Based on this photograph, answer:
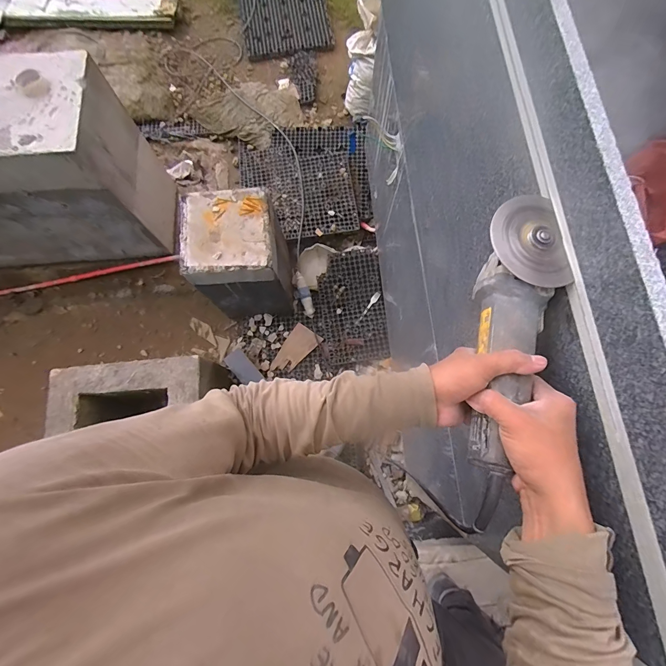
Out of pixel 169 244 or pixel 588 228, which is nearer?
pixel 588 228

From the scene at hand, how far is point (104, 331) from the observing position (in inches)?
63.44

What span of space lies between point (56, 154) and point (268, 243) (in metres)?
0.641

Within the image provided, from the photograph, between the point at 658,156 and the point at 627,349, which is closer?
the point at 627,349

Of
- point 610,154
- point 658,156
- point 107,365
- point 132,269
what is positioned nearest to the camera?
point 610,154

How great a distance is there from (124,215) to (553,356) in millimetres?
1530

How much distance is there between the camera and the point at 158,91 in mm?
1729

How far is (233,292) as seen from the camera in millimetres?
1311

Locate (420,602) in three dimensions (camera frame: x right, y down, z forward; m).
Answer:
(0.078, 0.239, 0.303)

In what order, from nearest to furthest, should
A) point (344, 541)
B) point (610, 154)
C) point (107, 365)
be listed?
point (344, 541) < point (610, 154) < point (107, 365)

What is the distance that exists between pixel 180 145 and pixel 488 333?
194.5 cm

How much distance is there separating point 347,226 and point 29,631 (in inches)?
61.98

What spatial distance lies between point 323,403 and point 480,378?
0.517ft

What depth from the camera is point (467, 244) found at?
616mm

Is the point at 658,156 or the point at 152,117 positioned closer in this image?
the point at 658,156

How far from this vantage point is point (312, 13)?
5.935 feet

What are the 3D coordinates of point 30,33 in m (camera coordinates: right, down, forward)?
(-1.467, -1.449, 1.655)

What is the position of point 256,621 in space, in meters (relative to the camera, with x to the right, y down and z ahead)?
(-0.038, 0.145, 0.172)

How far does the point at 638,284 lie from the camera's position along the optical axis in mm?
278

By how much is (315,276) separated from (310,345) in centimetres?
31.6

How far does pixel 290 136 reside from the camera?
5.430 ft

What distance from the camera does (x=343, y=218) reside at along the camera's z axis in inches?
62.05

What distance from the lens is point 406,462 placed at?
4.538 feet
